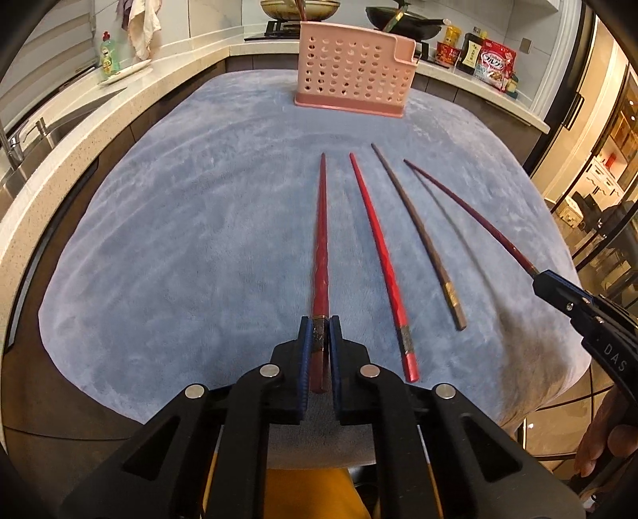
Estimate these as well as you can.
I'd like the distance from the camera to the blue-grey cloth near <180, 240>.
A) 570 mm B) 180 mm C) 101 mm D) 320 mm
B
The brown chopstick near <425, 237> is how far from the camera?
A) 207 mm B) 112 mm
A
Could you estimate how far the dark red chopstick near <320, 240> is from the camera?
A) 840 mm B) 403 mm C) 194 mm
C
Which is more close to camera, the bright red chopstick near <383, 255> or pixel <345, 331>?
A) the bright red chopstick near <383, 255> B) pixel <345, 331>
B
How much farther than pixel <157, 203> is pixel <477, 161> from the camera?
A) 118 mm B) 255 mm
A
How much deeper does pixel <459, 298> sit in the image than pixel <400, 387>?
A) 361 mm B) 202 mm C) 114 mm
C
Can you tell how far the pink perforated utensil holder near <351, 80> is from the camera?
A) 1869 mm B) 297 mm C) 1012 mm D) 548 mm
B
